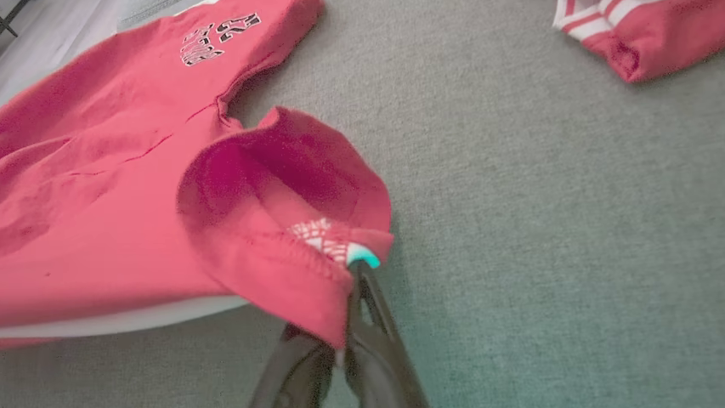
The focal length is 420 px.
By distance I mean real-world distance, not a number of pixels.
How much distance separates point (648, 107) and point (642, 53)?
21 millimetres

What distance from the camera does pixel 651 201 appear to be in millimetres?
155

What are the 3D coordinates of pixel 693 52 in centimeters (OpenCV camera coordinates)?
(12.8, -5.9, 17.2)

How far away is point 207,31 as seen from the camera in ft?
0.978

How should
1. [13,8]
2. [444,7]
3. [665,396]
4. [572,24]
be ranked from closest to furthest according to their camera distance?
[665,396] → [572,24] → [444,7] → [13,8]

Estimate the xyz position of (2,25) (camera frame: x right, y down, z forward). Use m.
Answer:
(-2.154, -1.082, 2.402)

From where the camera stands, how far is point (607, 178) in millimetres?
164

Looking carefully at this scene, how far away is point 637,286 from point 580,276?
17 millimetres

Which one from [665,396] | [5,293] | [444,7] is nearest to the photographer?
[665,396]

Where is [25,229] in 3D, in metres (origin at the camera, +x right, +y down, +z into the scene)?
(-0.192, 0.014, 0.223)

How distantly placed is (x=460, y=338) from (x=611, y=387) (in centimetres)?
4.9

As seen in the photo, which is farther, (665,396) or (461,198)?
(461,198)

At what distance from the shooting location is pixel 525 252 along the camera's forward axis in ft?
0.527

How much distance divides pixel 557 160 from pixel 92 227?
0.218 metres

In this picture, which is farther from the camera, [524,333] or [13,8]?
[13,8]

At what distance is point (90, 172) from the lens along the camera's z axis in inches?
9.69

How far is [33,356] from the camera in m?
0.219

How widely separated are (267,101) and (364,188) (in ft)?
0.388

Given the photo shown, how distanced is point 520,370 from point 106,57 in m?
0.353

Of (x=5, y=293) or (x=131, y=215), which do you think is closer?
(x=5, y=293)

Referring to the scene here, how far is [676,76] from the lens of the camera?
17.6 cm

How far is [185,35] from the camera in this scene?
31.2cm

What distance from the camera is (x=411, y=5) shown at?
0.849ft
